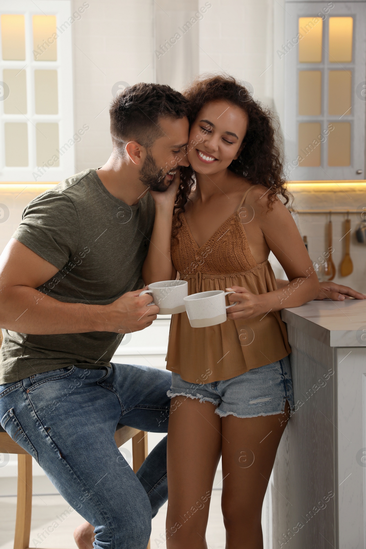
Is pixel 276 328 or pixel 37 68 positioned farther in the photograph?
pixel 37 68

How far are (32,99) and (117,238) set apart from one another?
1.59m

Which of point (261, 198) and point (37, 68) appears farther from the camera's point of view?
point (37, 68)

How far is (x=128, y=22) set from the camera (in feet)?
8.36

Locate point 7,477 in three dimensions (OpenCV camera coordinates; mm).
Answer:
(-954, 1105, 2404)

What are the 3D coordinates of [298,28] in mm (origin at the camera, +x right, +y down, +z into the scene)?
(644, -1379, 2469)

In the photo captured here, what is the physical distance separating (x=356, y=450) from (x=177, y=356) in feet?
1.68

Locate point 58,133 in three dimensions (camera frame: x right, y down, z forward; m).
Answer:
(-0.69, -0.78, 2.44)

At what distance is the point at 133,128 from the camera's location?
128cm

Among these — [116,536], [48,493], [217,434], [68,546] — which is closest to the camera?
[116,536]

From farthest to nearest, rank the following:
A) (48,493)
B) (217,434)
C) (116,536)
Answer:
(48,493) → (217,434) → (116,536)

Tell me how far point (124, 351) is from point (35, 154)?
1.19 meters

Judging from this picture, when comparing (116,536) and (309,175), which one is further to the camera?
(309,175)

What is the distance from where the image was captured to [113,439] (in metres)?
1.09

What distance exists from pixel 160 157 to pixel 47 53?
1631mm

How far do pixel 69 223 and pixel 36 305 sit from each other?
24 cm

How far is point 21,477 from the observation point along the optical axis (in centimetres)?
151

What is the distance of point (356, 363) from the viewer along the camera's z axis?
32.0 inches

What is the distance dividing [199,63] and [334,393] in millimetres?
2137

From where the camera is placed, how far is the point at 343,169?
2.54 metres

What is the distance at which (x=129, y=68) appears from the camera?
256 cm

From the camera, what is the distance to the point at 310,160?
255cm

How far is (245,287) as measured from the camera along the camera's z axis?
1146mm
